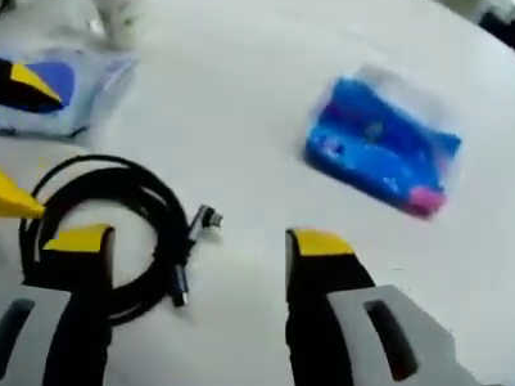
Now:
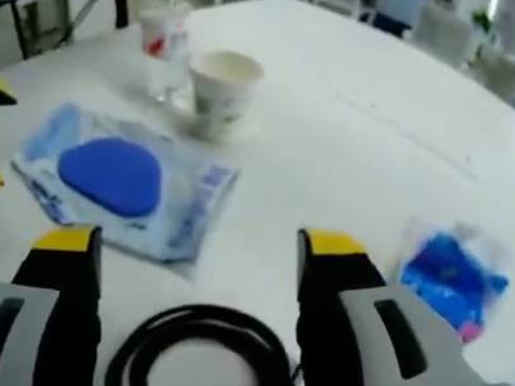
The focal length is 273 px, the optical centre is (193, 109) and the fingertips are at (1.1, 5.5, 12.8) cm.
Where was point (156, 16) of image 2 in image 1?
out of view
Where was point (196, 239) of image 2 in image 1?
[93, 111]
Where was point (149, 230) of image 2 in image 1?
[60, 117]
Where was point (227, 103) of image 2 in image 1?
[122, 8]
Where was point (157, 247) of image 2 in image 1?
[66, 127]
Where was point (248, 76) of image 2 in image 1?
out of view
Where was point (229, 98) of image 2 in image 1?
[123, 3]
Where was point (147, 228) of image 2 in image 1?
[58, 115]
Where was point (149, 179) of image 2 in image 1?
[65, 84]
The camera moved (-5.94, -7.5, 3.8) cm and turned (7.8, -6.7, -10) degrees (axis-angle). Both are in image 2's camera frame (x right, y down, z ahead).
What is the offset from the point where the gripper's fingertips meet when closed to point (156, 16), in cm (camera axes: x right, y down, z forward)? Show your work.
In image 1: out of view, so can't triangulate
Estimated depth ≈ 28.9 cm
Right of the camera ≈ -4.2 cm
Down from the camera ≈ -10.4 cm
Offset = (right, down, depth) − fingertips = (-4.2, -10.4, 28.9) − (1.1, 5.5, 12.8) = (-5.3, -15.9, 16.1) cm
Between the fingers? no
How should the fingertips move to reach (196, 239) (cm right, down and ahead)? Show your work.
In image 1: (93, 111)
Lens distortion: too large to triangulate
Estimated depth ≈ 17.8 cm
Right of the camera ≈ 0.2 cm
Down from the camera ≈ 9.2 cm
Offset = (right, down, depth) − fingertips = (0.2, 9.2, 17.8) − (1.1, 5.5, 12.8) = (-0.9, 3.7, 5.0) cm
Between the fingers? no
